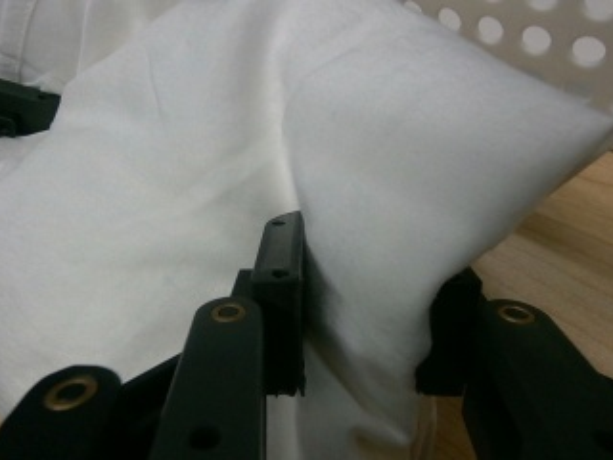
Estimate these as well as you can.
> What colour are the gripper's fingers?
Black
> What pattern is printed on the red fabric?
The fabric is plain white, not red.
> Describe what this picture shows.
A black gripper is holding a fold of plain white fabric over a wooden surface, with a pale panel full of round holes behind it.
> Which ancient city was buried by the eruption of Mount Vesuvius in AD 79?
Pompeii
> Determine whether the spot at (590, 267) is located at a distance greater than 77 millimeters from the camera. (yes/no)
Yes.
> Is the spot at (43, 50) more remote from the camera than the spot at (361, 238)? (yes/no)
Yes.
